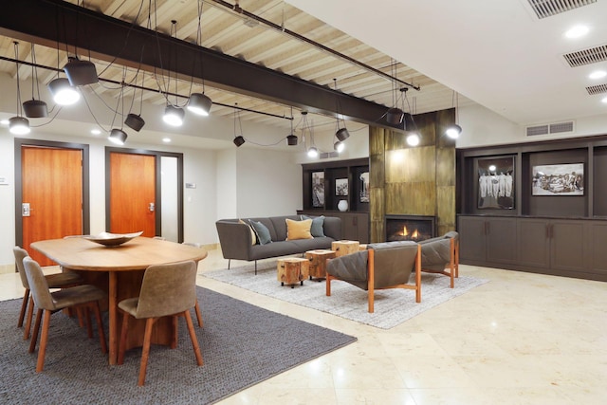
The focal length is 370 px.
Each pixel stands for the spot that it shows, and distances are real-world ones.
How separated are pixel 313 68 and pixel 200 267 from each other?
12.9 ft

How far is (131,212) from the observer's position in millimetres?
7781

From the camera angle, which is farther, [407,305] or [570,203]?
[570,203]

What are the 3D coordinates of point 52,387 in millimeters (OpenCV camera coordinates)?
(-1637, 1207, 2443)

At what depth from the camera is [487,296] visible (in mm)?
4699

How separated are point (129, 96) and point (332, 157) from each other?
4704 millimetres

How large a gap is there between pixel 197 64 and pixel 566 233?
5838mm

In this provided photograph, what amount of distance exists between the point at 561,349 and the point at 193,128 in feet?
21.1

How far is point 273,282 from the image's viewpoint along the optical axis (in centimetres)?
543

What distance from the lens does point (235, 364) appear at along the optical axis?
2.78m

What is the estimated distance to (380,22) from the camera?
8.98 ft

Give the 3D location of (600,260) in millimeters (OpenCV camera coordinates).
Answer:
(4381, 852, 5516)

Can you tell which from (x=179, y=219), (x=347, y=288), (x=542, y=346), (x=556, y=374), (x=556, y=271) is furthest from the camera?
(x=179, y=219)

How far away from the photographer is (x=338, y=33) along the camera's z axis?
3820 millimetres

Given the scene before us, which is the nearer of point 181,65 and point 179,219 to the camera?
point 181,65

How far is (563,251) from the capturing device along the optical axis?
229 inches

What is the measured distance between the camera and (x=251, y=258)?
5852 mm

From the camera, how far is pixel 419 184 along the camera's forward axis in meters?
7.48

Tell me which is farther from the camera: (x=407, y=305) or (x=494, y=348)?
(x=407, y=305)

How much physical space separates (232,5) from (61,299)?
272 centimetres

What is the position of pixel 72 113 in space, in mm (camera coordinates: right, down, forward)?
(-3508, -1354, 5688)

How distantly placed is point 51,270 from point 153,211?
88.6 inches

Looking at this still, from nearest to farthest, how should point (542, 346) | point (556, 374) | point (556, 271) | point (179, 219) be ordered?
point (556, 374) < point (542, 346) < point (556, 271) < point (179, 219)
